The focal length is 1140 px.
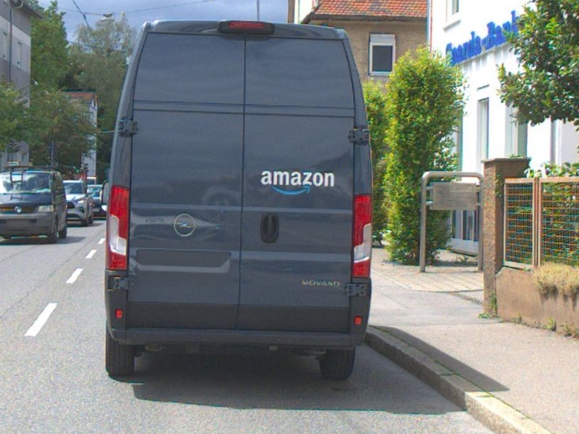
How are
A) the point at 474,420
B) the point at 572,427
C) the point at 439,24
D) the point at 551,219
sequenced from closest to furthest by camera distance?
the point at 572,427, the point at 474,420, the point at 551,219, the point at 439,24

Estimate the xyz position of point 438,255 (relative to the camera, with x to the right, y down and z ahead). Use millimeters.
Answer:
(2815, 688, 22038)

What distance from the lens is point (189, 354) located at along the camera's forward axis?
9.04m

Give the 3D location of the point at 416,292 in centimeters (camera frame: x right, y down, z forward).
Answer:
(186, 106, 1701)

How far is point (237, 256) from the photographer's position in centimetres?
826

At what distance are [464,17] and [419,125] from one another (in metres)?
5.55

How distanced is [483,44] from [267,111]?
16.8m

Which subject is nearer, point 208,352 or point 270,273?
point 270,273

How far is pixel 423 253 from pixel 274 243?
11785 mm

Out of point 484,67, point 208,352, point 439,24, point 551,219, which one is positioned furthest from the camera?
point 439,24

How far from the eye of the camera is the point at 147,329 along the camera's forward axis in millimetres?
8147

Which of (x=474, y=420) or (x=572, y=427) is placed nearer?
(x=572, y=427)

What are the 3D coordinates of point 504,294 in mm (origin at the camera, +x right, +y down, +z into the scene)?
(2414, 833, 13147)

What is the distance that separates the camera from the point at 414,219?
21.6 m

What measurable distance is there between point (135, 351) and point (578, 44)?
585 centimetres

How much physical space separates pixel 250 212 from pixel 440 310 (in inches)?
265

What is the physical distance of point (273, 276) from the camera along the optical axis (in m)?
8.30

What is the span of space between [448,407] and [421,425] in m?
0.73

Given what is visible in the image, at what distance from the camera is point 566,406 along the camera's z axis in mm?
7851

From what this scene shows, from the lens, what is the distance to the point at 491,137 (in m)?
24.2

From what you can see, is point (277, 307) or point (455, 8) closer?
point (277, 307)

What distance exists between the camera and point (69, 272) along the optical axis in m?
19.6

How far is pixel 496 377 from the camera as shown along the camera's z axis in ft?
28.9
